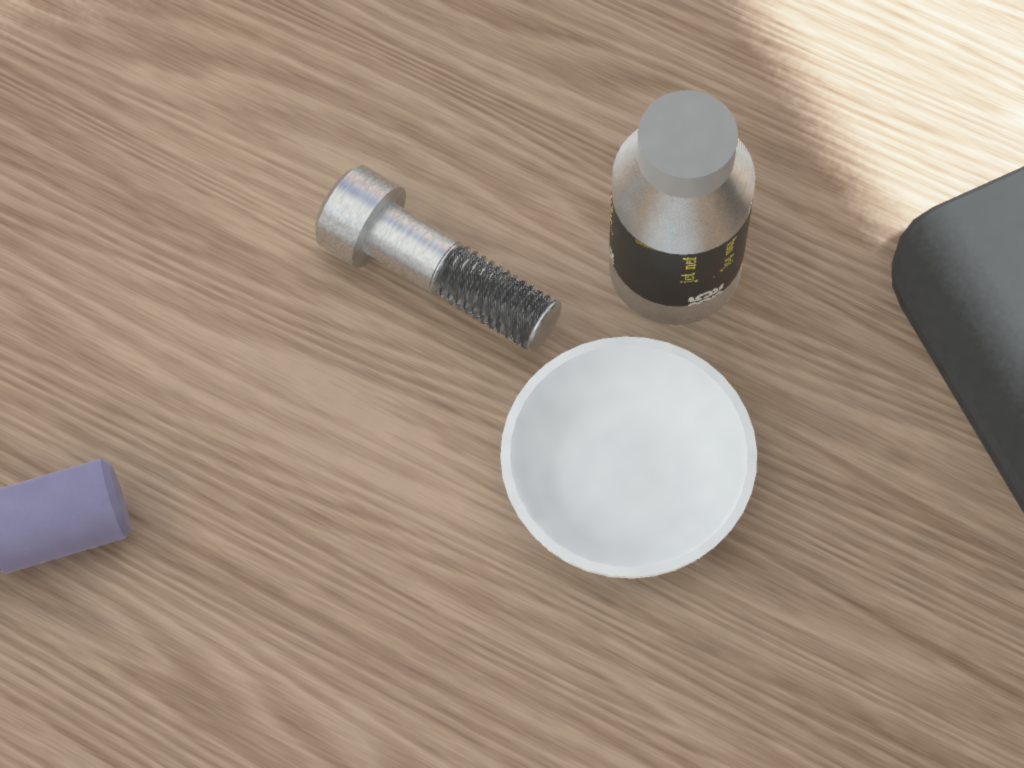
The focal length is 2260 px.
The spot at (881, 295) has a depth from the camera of 757 mm.
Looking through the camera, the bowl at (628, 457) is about 733 mm away.
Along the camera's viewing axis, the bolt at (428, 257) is 739 mm out.
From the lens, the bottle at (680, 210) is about 689 mm away.
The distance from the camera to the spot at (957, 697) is 704 mm.
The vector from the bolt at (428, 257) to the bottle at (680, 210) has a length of 94 mm.
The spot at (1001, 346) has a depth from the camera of 738 mm.
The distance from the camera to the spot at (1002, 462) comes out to 725 mm.
